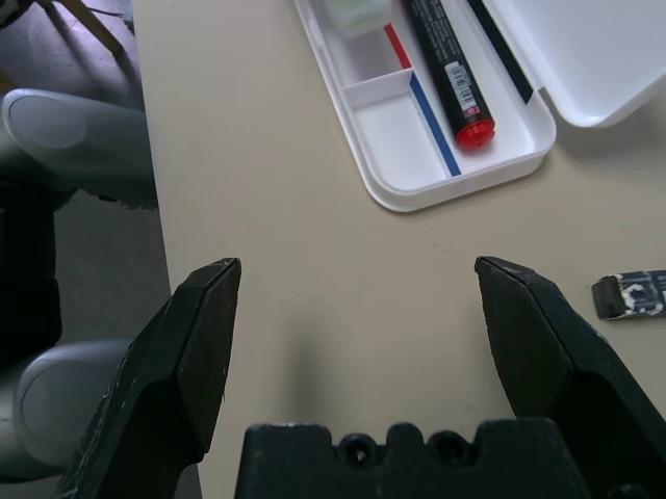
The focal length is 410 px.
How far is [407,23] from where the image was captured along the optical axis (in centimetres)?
21.0

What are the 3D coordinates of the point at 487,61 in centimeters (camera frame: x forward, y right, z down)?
(19.9, 7.9, -9.2)

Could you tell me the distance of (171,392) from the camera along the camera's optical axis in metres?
0.076

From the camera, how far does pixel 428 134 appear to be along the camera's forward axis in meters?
0.189

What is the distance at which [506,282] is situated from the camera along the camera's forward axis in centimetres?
10.6

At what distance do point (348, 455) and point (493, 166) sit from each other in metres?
0.143

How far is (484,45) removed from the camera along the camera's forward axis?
201 millimetres

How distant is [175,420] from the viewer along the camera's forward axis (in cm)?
8.0

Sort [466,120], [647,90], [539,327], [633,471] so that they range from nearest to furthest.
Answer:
[633,471] → [539,327] → [647,90] → [466,120]

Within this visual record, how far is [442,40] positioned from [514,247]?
0.335 ft

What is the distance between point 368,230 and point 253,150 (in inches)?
2.72

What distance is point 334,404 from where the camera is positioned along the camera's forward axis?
0.159 m

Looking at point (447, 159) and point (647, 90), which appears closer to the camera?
point (647, 90)

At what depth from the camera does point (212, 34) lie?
0.735 feet

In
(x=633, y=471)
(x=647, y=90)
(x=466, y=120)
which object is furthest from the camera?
(x=466, y=120)

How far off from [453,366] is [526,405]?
0.231 ft

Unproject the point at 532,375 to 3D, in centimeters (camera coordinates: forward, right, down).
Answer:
(9.0, 4.6, 2.8)

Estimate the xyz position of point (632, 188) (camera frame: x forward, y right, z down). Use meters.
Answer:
(0.181, 0.136, -0.027)

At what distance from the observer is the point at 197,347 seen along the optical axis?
8.6 cm

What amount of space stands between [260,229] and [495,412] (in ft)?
0.400

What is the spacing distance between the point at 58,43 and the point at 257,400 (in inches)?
58.38

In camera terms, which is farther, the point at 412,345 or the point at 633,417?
the point at 412,345

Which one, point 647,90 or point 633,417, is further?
point 647,90
